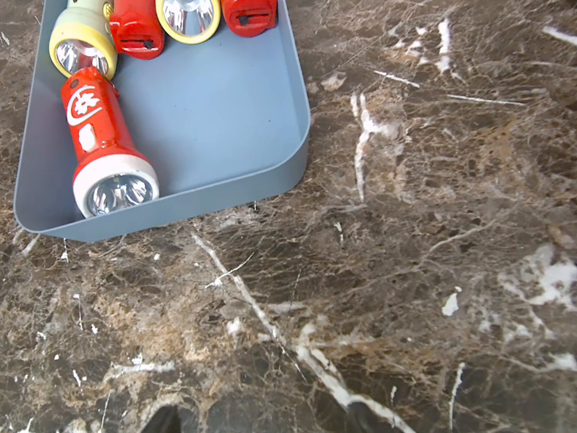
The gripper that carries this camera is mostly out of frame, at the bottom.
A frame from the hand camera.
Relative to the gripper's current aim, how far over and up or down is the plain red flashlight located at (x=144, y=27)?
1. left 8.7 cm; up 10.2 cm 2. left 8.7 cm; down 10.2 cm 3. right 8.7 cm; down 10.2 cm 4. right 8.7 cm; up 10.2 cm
1
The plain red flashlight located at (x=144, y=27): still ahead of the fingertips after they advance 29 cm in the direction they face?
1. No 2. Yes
1
